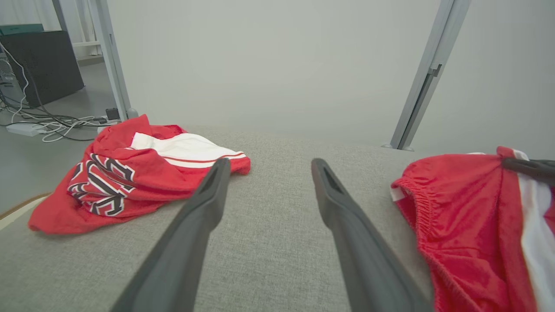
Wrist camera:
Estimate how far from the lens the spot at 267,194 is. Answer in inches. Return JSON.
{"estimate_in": 10.5}
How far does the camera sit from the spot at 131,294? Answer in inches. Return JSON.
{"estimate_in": 2.0}
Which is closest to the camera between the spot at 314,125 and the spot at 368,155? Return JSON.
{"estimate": "spot at 368,155"}
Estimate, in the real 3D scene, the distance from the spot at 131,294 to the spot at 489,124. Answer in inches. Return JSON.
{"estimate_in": 35.0}
